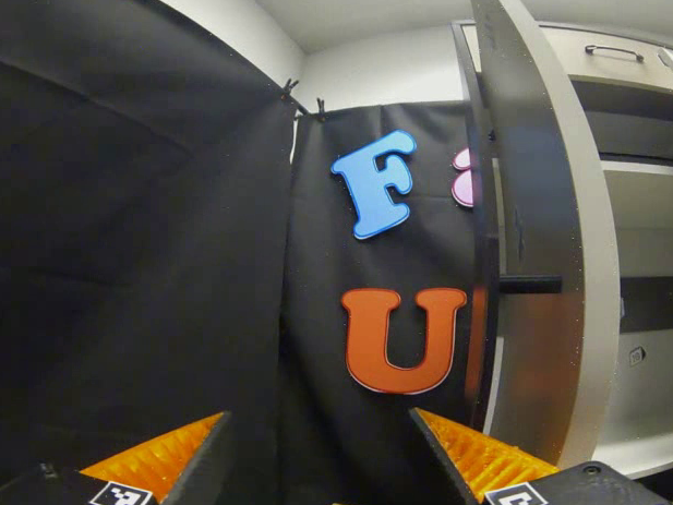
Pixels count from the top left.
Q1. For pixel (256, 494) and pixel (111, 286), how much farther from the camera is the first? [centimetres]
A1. 15.2 centimeters

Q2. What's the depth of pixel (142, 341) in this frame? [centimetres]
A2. 53.2 centimeters

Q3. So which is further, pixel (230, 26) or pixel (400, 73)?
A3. Pixel (400, 73)

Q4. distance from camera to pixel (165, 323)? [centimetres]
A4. 57.5 centimeters

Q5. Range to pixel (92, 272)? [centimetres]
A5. 47.6 centimeters

